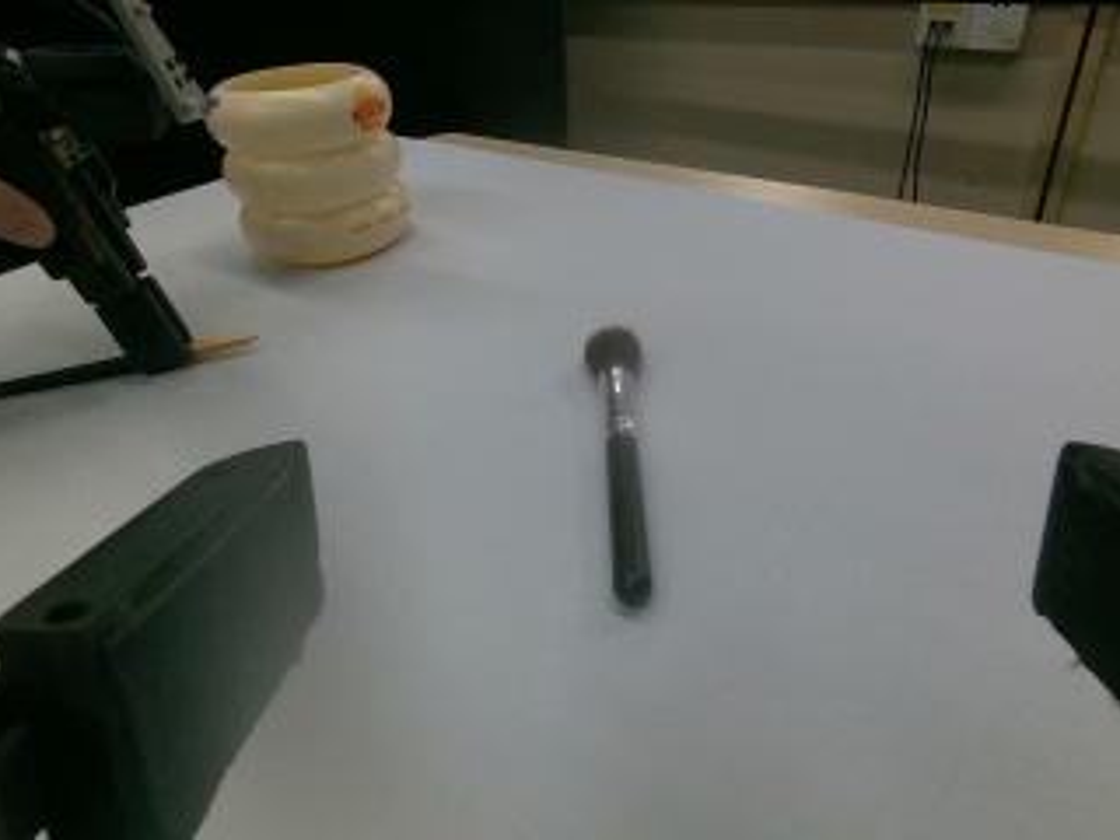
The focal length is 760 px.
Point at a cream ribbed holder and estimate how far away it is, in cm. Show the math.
Pixel: (313, 166)
Opposite edges: (228, 181), (400, 149)
Span in the image = √((400 - 228)² + (181 - 149)²) = 175 px
True span ≈ 9.8 cm
Depth = focal length · true span / span in the image = 760 · 9.8 / 175 = 42.6 cm
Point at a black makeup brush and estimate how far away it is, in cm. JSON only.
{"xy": [621, 474], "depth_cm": 25.9}
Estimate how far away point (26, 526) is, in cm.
27.0
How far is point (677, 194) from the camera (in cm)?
52.4
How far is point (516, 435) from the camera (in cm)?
29.9
